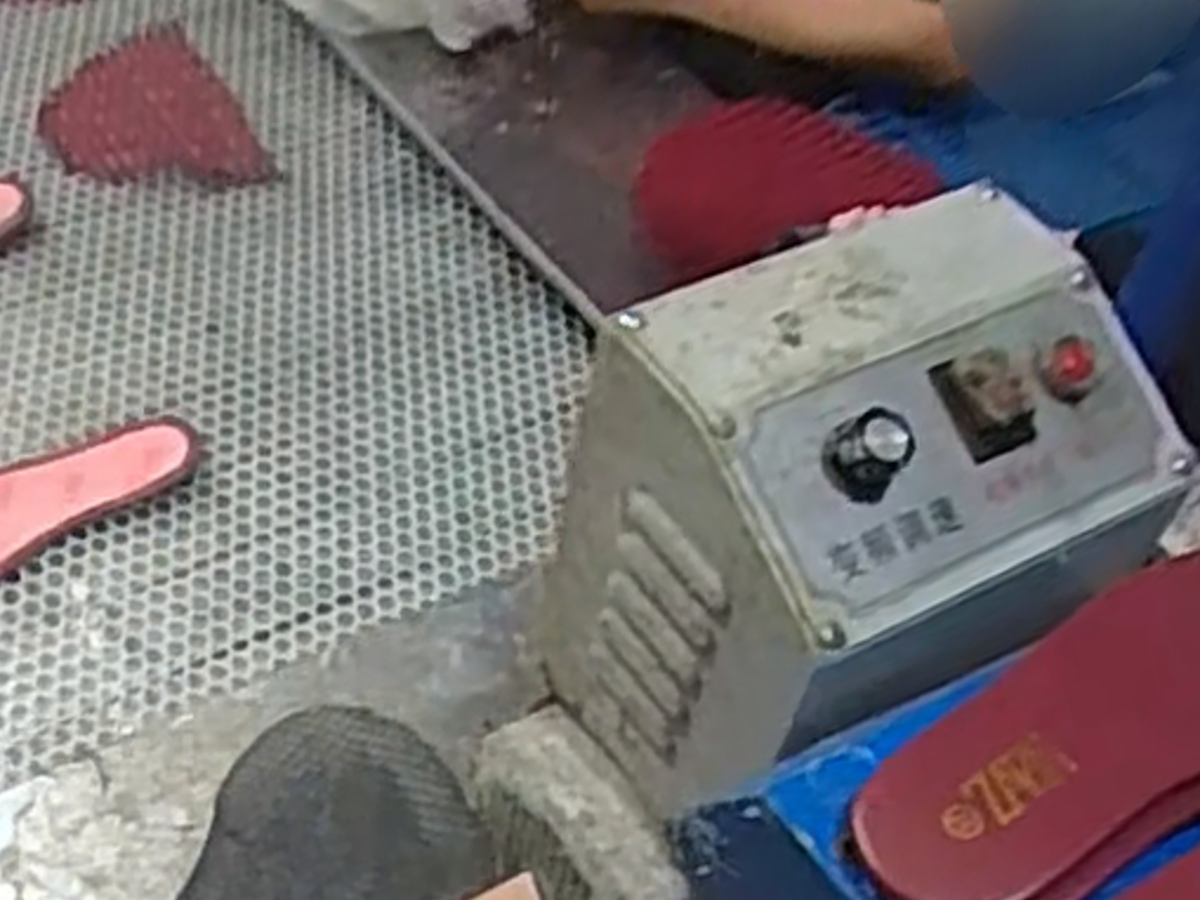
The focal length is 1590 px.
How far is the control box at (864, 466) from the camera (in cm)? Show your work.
Edge pixels: (538, 655), (1136, 350)
True span ≈ 26.4 cm
Span in the image = √((1136 - 538)² + (655 - 350)²) = 671 px
Distance from the camera = focal length × true span / span in the image = 1590 × 26.4 / 671 = 62.6 cm
